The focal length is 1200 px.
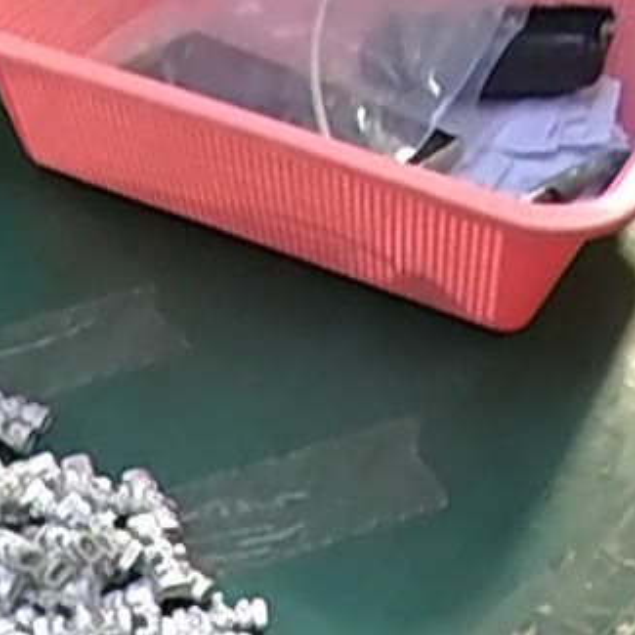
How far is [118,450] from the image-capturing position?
0.431 m

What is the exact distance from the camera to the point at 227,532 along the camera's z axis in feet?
1.333

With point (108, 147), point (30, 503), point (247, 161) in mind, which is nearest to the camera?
point (30, 503)

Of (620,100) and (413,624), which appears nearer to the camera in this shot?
(413,624)

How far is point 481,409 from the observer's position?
1.500 ft

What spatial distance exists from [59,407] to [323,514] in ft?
0.354

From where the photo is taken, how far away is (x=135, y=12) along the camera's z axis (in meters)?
0.609

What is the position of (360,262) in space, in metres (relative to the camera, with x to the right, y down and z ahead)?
(0.017, -0.021, 0.486)

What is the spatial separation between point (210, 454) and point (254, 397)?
34 mm

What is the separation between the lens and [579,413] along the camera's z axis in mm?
466

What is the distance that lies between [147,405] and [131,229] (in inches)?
4.24

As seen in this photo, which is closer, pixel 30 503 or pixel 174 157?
pixel 30 503

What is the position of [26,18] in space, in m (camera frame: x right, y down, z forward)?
(-0.127, -0.129, 0.536)

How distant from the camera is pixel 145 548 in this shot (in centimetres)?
37.9

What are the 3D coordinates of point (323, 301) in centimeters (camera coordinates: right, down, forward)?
(0.2, -0.6, 49.9)

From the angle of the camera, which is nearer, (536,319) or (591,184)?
(536,319)

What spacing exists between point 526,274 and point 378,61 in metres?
0.153

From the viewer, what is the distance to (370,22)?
55.9 centimetres

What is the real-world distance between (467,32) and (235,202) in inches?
4.93

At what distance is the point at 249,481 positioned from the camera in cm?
42.4

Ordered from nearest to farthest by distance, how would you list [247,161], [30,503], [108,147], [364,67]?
[30,503], [247,161], [108,147], [364,67]

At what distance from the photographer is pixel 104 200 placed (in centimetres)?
53.8

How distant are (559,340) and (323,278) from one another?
0.099m
